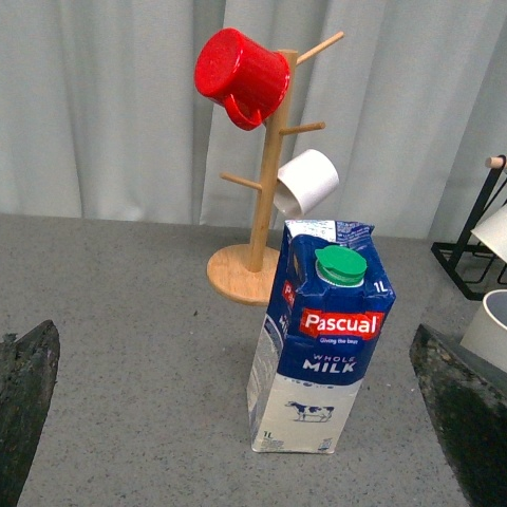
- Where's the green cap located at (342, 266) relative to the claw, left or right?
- Right for the green cap located at (342, 266).
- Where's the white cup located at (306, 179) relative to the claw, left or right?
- Right for the white cup located at (306, 179).
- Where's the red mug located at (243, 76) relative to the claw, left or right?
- Right for the red mug located at (243, 76).
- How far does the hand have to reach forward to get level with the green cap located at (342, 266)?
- It's 155 mm.
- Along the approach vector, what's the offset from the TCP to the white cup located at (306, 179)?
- 410 mm in the pointing direction.
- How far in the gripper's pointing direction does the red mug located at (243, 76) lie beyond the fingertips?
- 342 mm forward.
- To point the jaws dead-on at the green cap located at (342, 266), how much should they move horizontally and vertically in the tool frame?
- Move the gripper 87 mm right and 73 mm down.
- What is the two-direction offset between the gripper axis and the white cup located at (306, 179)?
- It's 129 mm right and 103 mm down.
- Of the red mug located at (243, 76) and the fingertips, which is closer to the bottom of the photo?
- The fingertips are closer to the bottom edge than the red mug located at (243, 76).
